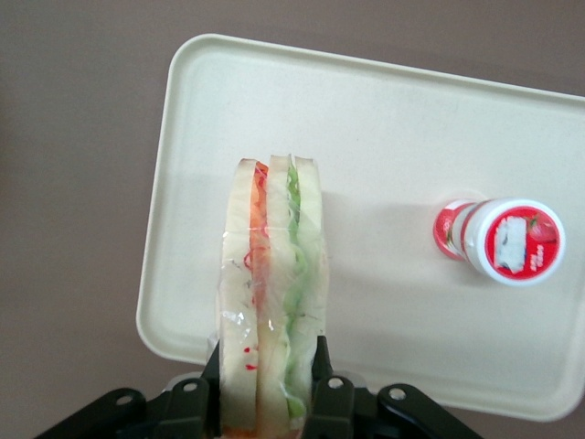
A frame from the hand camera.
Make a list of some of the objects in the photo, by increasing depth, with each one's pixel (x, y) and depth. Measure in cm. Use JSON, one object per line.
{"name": "red and white bottle", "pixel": [509, 240], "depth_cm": 21.1}
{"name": "white tray", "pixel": [390, 144], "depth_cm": 28.3}

